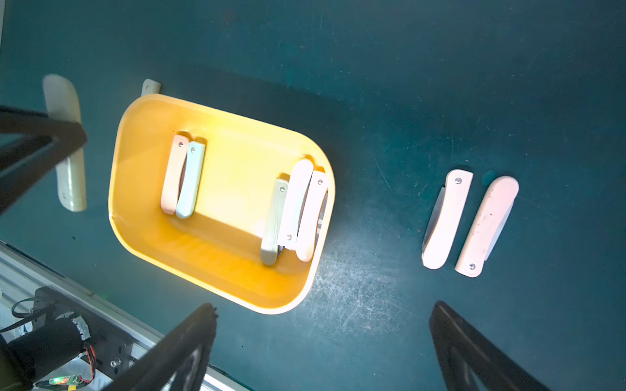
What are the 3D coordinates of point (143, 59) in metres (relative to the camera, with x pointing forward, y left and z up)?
(0.308, 0.240, 0.176)

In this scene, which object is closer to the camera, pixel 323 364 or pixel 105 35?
pixel 323 364

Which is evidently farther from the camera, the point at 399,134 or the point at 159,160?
the point at 159,160

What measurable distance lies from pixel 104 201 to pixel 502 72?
0.54m

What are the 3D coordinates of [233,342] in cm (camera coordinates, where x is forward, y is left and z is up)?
(30.0, 11.0, -19.1)

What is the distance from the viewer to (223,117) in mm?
207

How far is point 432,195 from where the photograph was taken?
23.2cm

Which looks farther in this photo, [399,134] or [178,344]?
[399,134]

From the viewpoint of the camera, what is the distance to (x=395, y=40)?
23.2 cm

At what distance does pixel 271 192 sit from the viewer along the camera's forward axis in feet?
0.89

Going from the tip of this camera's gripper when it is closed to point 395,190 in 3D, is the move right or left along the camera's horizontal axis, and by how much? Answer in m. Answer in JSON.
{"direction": "right", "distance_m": 0.089}

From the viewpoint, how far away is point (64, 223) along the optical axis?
0.36 m

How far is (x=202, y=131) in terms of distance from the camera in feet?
0.94

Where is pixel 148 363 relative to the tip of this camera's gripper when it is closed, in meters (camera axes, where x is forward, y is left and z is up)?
(-0.032, 0.048, 0.005)

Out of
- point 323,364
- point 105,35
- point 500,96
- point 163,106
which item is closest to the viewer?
point 500,96

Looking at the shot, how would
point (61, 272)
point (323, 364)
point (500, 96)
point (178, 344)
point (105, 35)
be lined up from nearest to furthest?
point (178, 344) → point (500, 96) → point (323, 364) → point (105, 35) → point (61, 272)

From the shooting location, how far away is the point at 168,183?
29.1cm

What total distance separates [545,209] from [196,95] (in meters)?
0.41

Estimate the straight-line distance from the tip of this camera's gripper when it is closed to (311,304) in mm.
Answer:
192

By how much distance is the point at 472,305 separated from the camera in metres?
0.23

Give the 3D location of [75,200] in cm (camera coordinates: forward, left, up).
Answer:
(17.9, 19.5, -0.5)

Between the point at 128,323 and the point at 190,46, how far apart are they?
0.39 metres

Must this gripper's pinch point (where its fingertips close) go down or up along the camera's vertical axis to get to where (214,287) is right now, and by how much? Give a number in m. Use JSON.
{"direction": "down", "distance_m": 0.038}

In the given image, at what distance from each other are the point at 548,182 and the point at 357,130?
7.36 inches

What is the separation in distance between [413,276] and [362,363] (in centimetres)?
11.7

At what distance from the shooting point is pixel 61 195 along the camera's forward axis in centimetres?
17.8

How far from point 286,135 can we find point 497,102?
0.21 m
